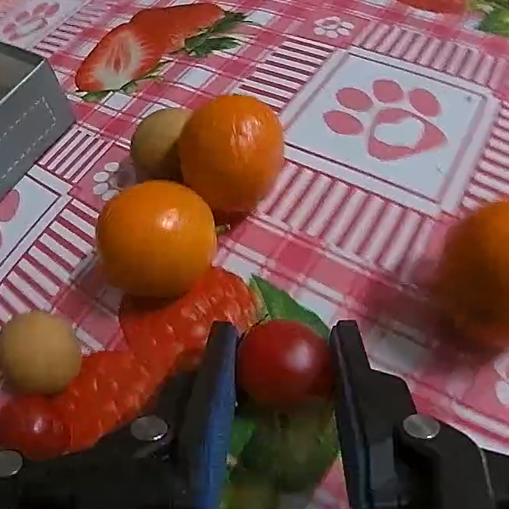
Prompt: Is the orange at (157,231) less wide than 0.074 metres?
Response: yes

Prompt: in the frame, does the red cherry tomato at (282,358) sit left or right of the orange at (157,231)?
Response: right

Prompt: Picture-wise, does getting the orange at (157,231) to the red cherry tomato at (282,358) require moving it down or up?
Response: down

